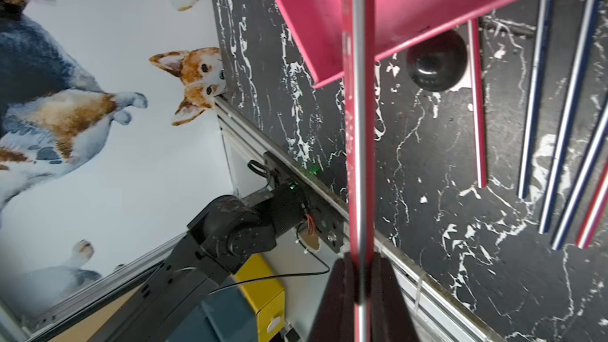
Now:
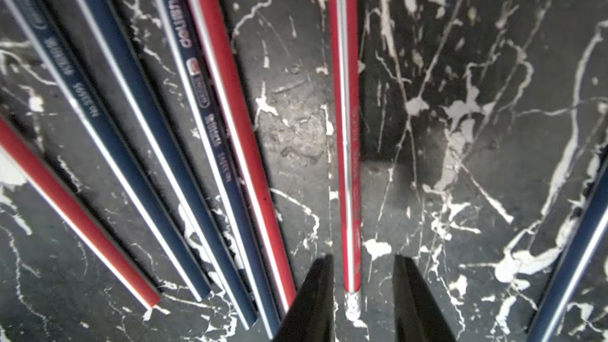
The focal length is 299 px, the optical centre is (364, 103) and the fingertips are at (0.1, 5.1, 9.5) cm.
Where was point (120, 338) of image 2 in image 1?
[433, 198]
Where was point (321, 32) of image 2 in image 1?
out of view
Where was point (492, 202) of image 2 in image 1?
out of view
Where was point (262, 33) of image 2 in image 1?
out of view
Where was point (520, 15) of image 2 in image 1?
out of view
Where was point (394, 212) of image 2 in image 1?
out of view
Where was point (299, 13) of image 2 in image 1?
out of view
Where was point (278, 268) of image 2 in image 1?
[598, 207]
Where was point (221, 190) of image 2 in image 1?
[595, 137]
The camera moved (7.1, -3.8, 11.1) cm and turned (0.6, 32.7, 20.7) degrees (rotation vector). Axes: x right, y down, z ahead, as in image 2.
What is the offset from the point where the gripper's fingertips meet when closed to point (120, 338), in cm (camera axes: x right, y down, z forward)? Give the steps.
Match in image 1: (433, 198)
Lens distortion: small
With the camera's turn undone = (433, 198) rotated by (-0.6, -32.7, -20.7) degrees = (292, 202)
Disparity in x = 292 − 120 = 172 px
Pixels from centre = 292 − 364 = -72 px
Depth = (focal length × move right − pixels from centre × move ahead) ÷ disparity = (299 × 7.1 − (-72) × 11.1) ÷ 172 = (2122.9 − (-799.2)) ÷ 172 = 2922.1 ÷ 172 = 17.0 cm
Right of the camera ≈ -13.9 cm
Down from the camera ≈ 12.5 cm
From the fingertips = (right, down, depth) − fingertips = (-13.9, 12.5, 17.0) − (0.1, 5.1, 9.5) = (-14.0, 7.4, 7.5) cm
Between the fingers? no
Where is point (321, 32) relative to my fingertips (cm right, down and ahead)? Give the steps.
Match in image 1: out of view, so can't triangulate
Depth by eye ≈ 8.6 cm
Right of the camera = (x − centre x) × depth ÷ focal length = (321 − 364) × 8.6 ÷ 299 = -1.2 cm
Down from the camera = (y − centre y) × depth ÷ focal length = (32 − 103) × 8.6 ÷ 299 = -2.0 cm
From the fingertips = (right, down, depth) − fingertips = (-1.2, -2.0, 8.6) − (0.1, 5.1, 9.5) = (-1.3, -7.1, -0.9) cm
Between the fingers? no
